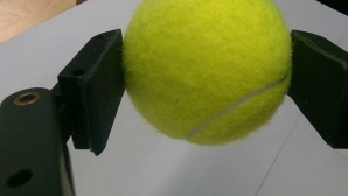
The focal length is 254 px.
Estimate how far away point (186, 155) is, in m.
0.227
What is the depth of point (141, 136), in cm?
23.1
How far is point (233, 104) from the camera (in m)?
0.092
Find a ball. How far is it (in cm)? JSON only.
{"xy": [207, 57], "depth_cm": 8.8}
